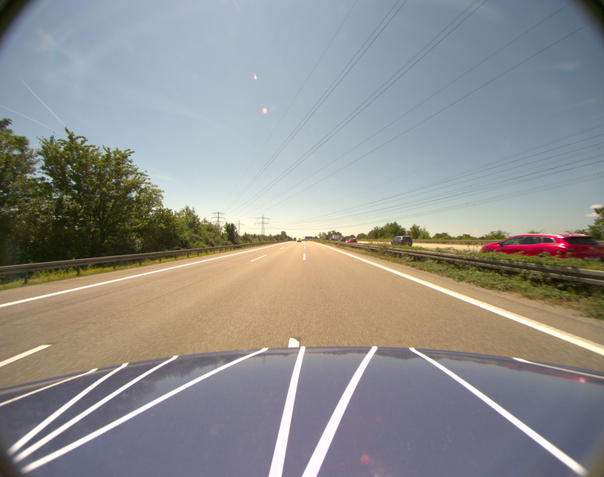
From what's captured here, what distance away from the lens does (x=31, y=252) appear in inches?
467

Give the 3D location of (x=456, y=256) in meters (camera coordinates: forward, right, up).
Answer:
(8.63, 6.23, -0.62)

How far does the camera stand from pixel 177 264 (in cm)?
1522

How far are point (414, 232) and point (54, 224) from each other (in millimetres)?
63180

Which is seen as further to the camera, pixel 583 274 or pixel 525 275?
pixel 525 275

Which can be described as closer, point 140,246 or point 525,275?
point 525,275

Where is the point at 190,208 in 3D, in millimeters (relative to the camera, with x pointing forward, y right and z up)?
(32783, -17483, 5068)

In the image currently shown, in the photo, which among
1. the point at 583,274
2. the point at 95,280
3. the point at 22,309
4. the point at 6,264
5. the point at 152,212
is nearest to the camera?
the point at 583,274

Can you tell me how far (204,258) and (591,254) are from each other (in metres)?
22.4

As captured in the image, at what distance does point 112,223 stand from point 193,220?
11.9 meters

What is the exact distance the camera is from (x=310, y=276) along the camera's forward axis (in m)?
9.03

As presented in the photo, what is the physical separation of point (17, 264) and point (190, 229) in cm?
2104

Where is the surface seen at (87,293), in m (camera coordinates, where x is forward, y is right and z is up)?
(7.30, -7.43, -1.79)

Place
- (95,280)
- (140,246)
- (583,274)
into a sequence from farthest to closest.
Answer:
(140,246) > (95,280) > (583,274)

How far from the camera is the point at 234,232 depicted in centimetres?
4410

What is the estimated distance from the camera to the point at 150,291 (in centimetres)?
728

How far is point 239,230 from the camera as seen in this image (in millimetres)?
45760

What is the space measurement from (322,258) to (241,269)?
6.88 meters

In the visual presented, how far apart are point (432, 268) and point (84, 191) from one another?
73.9ft

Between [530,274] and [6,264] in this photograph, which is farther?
[6,264]

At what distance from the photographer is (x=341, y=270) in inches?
415

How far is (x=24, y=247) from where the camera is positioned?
11.6 meters

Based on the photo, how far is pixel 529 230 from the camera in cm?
2726
